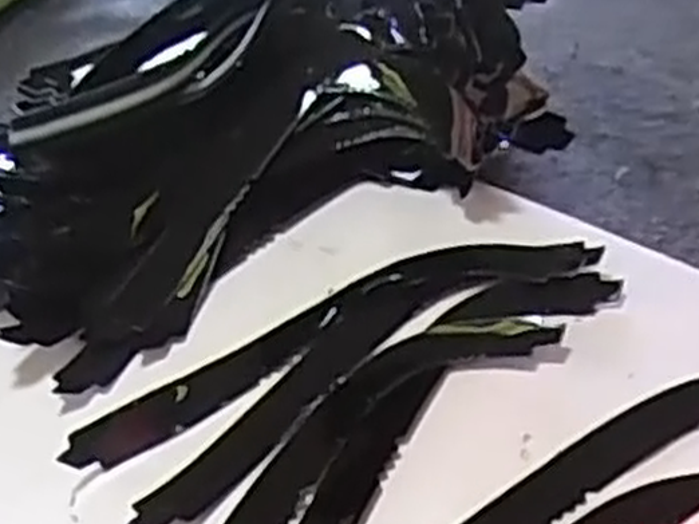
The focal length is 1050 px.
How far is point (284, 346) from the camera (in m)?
0.391
